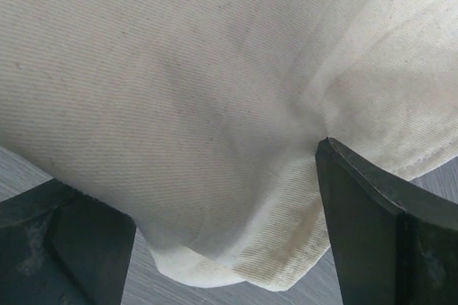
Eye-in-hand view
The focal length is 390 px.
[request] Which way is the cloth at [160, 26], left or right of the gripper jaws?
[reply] left
